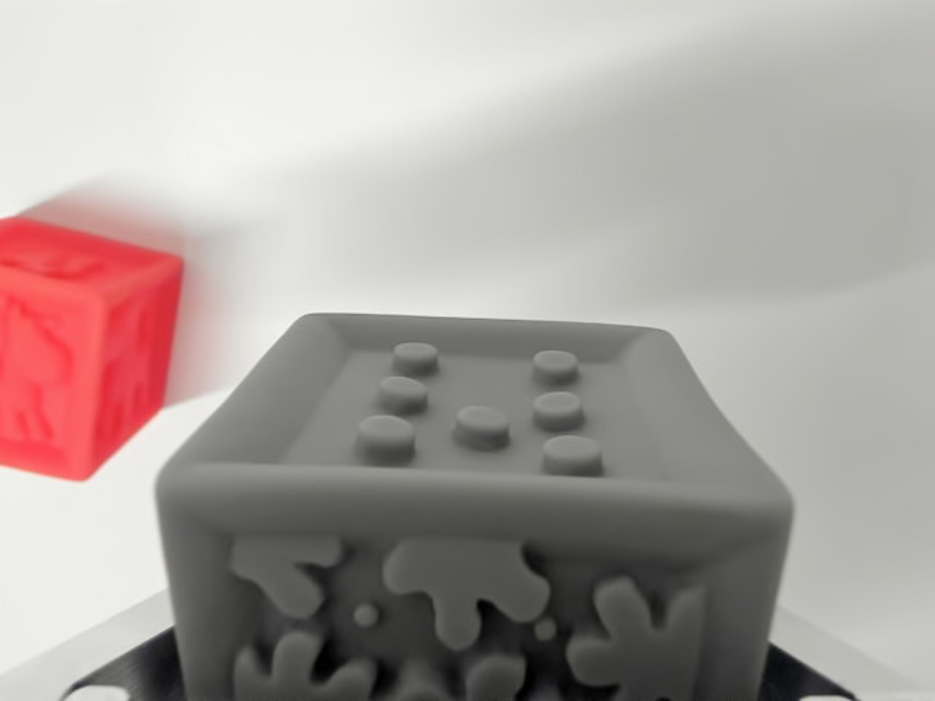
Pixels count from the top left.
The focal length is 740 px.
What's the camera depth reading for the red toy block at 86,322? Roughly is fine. 0.19 meters
